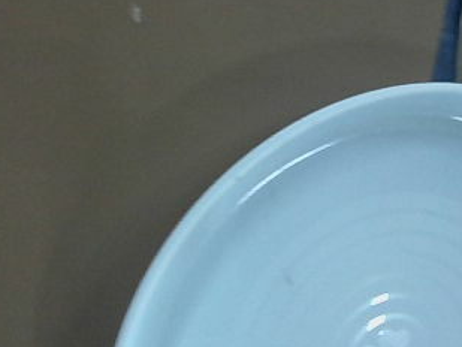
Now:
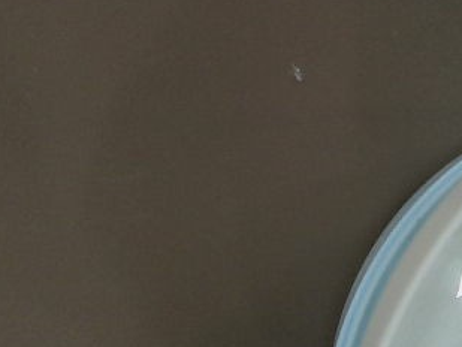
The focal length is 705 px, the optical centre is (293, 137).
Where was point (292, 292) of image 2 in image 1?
[105, 248]
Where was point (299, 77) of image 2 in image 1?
[138, 18]
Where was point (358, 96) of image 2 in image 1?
[201, 47]
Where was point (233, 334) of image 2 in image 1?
[34, 286]
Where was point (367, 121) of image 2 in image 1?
[208, 76]
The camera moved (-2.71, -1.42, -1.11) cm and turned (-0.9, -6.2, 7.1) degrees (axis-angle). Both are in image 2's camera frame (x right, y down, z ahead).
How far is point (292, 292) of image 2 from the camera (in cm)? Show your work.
In image 1: (105, 248)
Lens distortion: small
Without the rotation = (105, 248) rotated by (0.9, 6.2, -7.1) degrees = (199, 252)
Disparity in x = 199 - 292 = -93 px
Pixels from centre = 199 - 293 = -94 px
Depth = (focal length * move right - pixels from centre * move ahead) / disparity = (705 * (-2.71) - (-94) * (-1.11)) / (-93) = (-1910.55 - 104.34) / (-93) = -2014.89 / (-93) = 21.7 cm
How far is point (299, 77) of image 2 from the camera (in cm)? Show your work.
In image 1: (138, 18)
Lens distortion: small
Without the rotation = (138, 18) rotated by (0.9, 6.2, -7.1) degrees = (202, 24)
Disparity in x = 202 - 299 = -97 px
Pixels from centre = 202 - 293 = -91 px
Depth = (focal length * move right - pixels from centre * move ahead) / disparity = (705 * (-2.71) - (-91) * (-1.11)) / (-97) = (-1910.55 - 101.01) / (-97) = -2011.56 / (-97) = 20.7 cm
